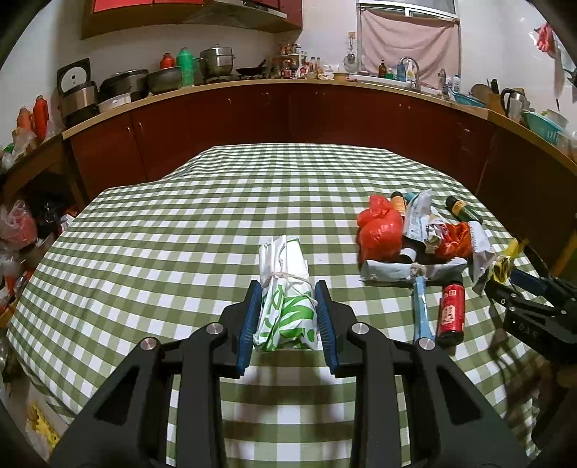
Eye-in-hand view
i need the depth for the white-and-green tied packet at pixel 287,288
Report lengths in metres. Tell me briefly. I'd say 0.114 metres.
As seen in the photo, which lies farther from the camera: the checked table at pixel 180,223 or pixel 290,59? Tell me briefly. Pixel 290,59, I'd say.
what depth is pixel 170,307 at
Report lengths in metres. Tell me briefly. Depth: 0.167 metres.
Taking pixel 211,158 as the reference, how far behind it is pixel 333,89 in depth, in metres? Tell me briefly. The gap is 1.059 metres.
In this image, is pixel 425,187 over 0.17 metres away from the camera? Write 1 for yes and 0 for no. 1
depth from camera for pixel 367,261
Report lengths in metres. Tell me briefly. Maybe 0.181 metres.
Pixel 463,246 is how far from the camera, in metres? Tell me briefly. Maybe 0.179 metres.
